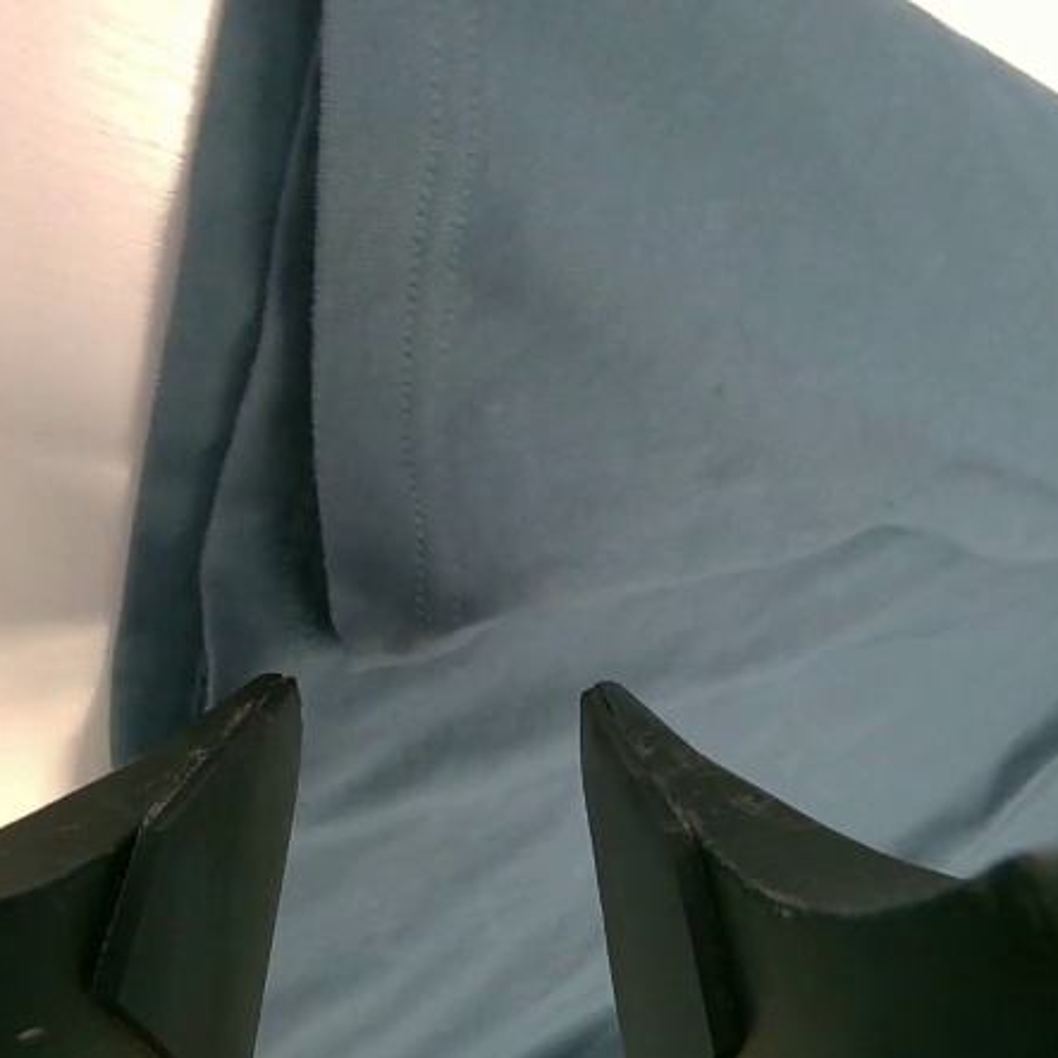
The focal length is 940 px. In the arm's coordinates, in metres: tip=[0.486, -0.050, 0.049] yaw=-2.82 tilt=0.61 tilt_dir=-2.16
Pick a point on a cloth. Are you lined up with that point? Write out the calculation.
Cloth: at (438, 705)
Going straight down, the gripper lands at: (392, 629)
Error right in the picture ≈ 0.010 m
Error up in the picture ≈ -0.023 m
Picture right, in the arm's axes = (cos(yaw), sin(yaw)) = (cos(-2.82), sin(-2.82)) = (-0.949, -0.316)
Picture up, in the arm's axes = (-sin(yaw), cos(yaw)) = (0.316, -0.949)
Move = error right × picture right + error up × picture up = 0.010 × (-0.949, -0.316) + (-0.023) × (0.316, -0.949) = (-0.017, 0.019) m
New position = tip + move = (0.486, -0.050) + (-0.017, 0.019) = (0.469, -0.031) m
Length of the move = √((-0.017)² + 0.019²) = 0.025 m
Lined up (within 0.02 m)? 0.025 ≥ 0.02, so no
